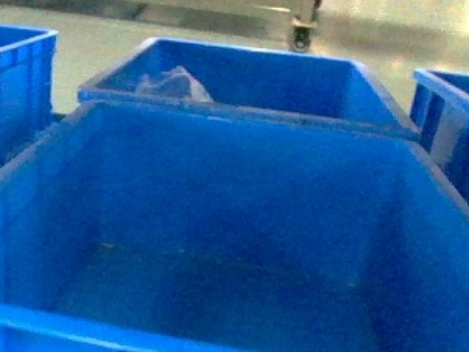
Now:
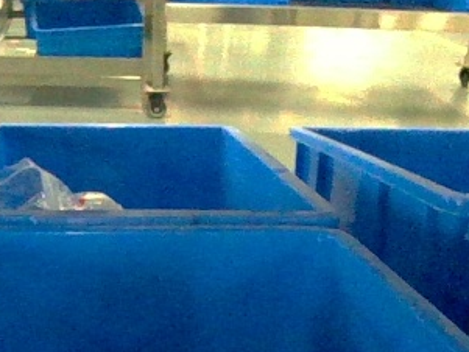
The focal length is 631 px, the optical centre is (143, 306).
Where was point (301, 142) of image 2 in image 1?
[420, 83]
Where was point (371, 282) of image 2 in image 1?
[422, 174]
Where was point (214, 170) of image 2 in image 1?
[337, 99]
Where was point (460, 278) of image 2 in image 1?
out of view
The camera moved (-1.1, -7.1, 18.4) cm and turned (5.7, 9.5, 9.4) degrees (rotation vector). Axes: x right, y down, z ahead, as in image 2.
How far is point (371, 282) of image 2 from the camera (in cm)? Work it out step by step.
In image 1: (422, 174)
Lens distortion: small
Without the rotation = (422, 174) rotated by (-5.7, -9.5, -9.4) degrees = (283, 211)
Shift in x = 283 - 371 = -88 px
Pixels from centre = 283 - 143 = 140 px
Depth = (focal length × move right - pixels from centre × move ahead) / shift = (631 × (-1.1) - 140 × 18.4) / (-88) = (-694.1 - 2576) / (-88) = -3270.1 / (-88) = 37.2 cm
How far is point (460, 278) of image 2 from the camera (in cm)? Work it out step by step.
In image 1: out of view, so can't triangulate
Depth ≈ 48.6 cm
